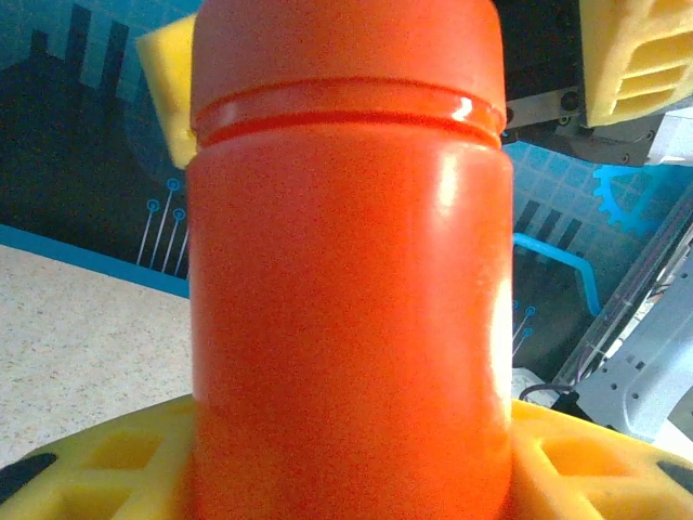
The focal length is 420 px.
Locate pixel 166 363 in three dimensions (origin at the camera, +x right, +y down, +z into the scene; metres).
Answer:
(-0.197, 0.114, 0.458)

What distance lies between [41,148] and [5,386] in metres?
0.337

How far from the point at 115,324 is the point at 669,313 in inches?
22.26

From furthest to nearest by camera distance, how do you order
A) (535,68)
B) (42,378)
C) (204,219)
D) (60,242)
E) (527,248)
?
1. (527,248)
2. (60,242)
3. (42,378)
4. (535,68)
5. (204,219)

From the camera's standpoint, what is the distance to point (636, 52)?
0.075 m

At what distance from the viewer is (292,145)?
0.049 meters

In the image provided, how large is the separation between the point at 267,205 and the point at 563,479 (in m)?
0.054

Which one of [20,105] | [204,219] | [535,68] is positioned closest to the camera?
[204,219]

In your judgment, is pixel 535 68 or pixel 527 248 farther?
pixel 527 248

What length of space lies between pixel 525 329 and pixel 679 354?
0.386m

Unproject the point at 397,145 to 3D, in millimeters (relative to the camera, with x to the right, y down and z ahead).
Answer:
(6, -13, 49)

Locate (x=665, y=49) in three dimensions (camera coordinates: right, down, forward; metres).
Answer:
(0.056, -0.037, 0.073)

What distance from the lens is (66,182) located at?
57.0 centimetres

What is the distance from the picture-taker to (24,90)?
0.521 m

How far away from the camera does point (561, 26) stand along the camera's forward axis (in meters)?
0.125

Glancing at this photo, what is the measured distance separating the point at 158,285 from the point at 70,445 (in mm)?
586

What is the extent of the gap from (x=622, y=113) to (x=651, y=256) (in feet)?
2.440

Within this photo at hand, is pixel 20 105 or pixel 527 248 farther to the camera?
pixel 527 248

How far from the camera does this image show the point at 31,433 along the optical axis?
329 mm

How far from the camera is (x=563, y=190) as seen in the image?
2.140 feet

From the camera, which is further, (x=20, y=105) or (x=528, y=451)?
(x=20, y=105)

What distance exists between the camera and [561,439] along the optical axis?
6.8 cm

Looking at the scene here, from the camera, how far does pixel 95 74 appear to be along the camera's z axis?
523mm
